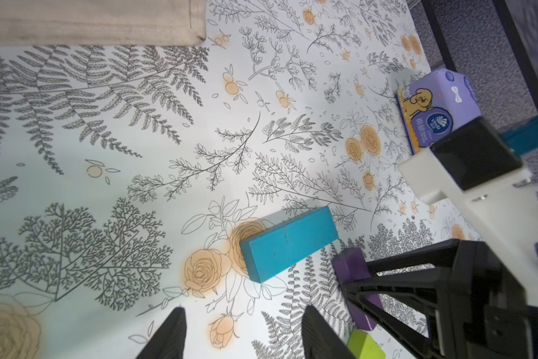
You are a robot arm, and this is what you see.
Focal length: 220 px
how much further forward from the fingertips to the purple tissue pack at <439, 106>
Still 241mm.
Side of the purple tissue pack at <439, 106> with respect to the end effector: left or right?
Going by the photo, right.
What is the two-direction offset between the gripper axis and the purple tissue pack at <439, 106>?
Move 261mm to the right and 55mm up.
